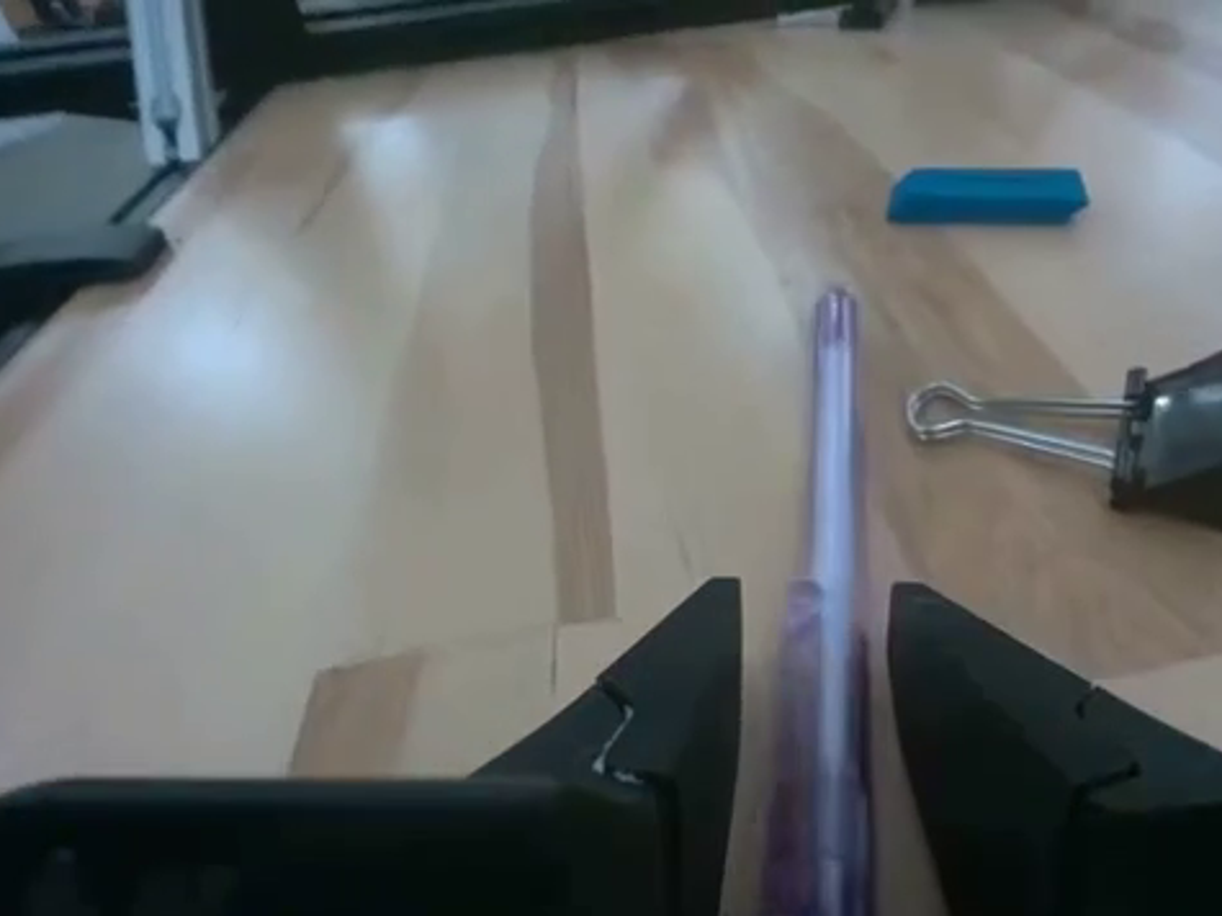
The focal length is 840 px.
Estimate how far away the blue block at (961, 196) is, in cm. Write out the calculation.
True size ≈ 5.2 cm
Edge pixels: (888, 196), (1086, 196)
Size in pixels = 1086 - 888 = 198 px
Depth = focal length · true size / size in pixels = 840 · 5.2 / 198 = 22.1 cm
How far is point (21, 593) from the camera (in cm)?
14.6
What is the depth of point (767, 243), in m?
0.231
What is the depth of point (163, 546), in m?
0.151
